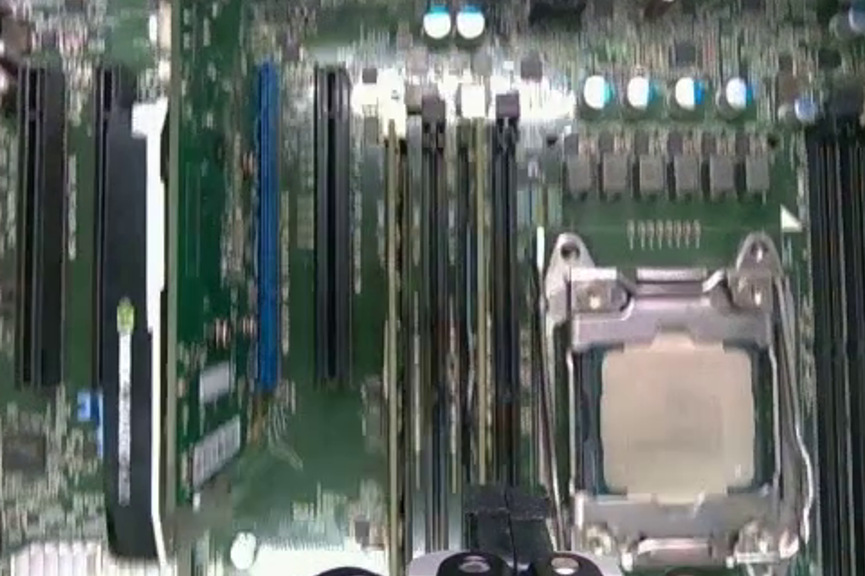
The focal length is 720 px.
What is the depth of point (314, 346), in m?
0.20
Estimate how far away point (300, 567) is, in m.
0.20
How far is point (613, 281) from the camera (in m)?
0.20
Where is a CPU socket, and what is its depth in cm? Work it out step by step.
Pixel: (673, 364)
Endpoints: (555, 407), (796, 394)
Size in the image = √((796 − 555)² + (407 − 394)²) = 241 px
Real size ≈ 7.1 cm
Distance = focal length × real size / size in the image = 720 × 7.1 / 241 = 21.2 cm
